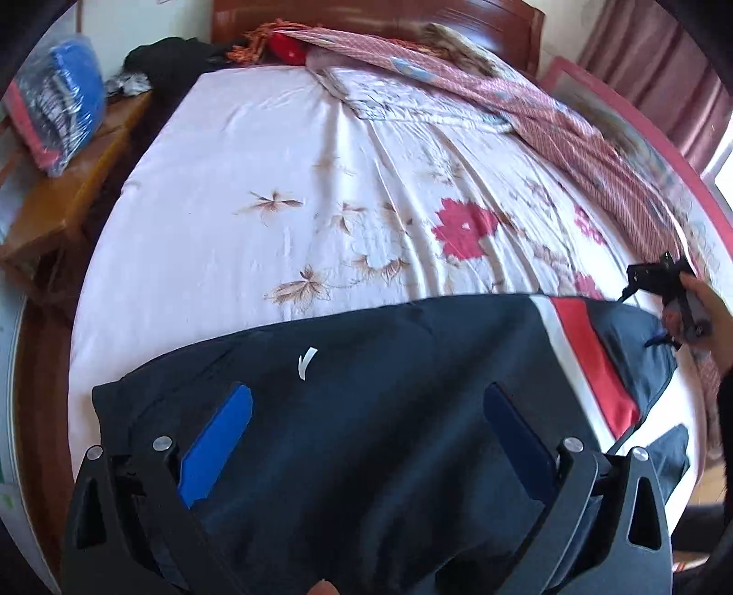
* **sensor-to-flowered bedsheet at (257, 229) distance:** 26.0 centimeters
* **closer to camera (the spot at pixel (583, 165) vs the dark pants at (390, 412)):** the dark pants at (390, 412)
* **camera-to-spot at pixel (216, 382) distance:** 16.3 centimeters
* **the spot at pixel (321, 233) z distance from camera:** 27.0 centimeters
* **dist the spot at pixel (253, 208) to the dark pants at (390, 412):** 24.3 centimeters
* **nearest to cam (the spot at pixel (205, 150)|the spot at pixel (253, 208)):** the spot at pixel (253, 208)
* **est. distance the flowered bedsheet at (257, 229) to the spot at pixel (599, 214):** 69.7 centimeters
